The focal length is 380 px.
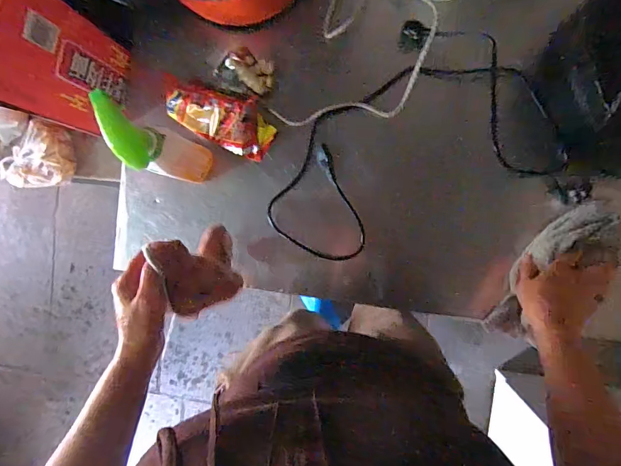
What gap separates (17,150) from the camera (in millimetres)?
860

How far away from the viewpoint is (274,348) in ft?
1.745

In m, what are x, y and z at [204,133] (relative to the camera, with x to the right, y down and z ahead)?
(-0.184, -0.171, 0.648)

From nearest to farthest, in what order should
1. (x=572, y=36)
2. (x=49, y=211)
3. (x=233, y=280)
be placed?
(x=233, y=280) → (x=572, y=36) → (x=49, y=211)

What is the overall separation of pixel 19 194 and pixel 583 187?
1819 millimetres

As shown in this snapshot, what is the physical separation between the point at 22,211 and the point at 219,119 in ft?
4.406

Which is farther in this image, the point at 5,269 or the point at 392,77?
the point at 5,269

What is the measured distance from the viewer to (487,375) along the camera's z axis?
1353mm

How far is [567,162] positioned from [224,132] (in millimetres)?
537

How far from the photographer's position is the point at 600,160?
56.0 centimetres

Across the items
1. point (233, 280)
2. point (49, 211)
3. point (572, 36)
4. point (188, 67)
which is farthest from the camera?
point (49, 211)

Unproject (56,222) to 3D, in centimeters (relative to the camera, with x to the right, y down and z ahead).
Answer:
(-101.2, -4.1, 148.1)

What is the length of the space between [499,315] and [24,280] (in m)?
1.714

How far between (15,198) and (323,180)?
148.1 cm

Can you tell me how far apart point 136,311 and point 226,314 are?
1.100 meters

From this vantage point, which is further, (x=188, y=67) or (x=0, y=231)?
(x=0, y=231)

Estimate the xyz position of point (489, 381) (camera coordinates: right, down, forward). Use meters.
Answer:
(0.625, 0.519, 1.347)

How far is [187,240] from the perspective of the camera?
0.691 metres

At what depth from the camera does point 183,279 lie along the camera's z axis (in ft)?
1.467

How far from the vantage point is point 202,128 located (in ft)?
2.110

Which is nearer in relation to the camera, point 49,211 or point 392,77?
point 392,77

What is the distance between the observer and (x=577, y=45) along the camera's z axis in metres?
0.566

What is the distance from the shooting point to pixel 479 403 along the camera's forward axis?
1353 mm
